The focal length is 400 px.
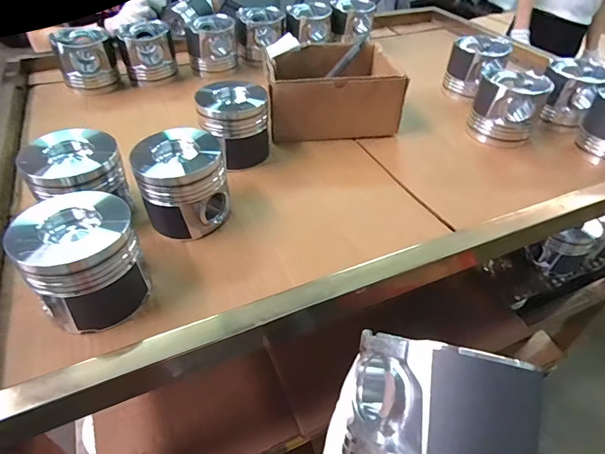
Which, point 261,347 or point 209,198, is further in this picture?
point 261,347

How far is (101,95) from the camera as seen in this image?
0.703 meters

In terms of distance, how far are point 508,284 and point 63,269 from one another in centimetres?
64.0

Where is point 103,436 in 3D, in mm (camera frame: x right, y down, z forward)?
(-243, 256, 484)

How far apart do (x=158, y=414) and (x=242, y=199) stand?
0.959ft

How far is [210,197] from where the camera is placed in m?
0.436

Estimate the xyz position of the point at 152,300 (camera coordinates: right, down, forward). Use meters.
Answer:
(-0.146, 0.071, 0.385)

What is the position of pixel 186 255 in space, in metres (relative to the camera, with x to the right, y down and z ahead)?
(-0.126, 0.031, 0.431)

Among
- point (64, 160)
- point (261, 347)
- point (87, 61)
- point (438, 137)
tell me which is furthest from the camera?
point (87, 61)

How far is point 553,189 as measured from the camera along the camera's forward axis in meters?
0.539

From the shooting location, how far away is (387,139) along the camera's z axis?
2.025 ft

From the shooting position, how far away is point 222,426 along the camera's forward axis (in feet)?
1.671

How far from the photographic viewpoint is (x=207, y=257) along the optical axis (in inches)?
16.86

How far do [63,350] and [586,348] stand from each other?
174.3cm

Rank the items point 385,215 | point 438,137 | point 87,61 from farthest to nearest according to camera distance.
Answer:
point 87,61
point 438,137
point 385,215

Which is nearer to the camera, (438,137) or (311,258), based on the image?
(311,258)

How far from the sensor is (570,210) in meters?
0.442

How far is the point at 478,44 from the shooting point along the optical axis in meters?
0.698

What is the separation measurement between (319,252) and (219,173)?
5.65 inches

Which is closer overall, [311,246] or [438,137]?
[311,246]

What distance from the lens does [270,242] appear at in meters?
0.434

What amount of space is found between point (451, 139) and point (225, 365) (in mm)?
471

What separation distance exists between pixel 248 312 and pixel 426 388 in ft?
0.600
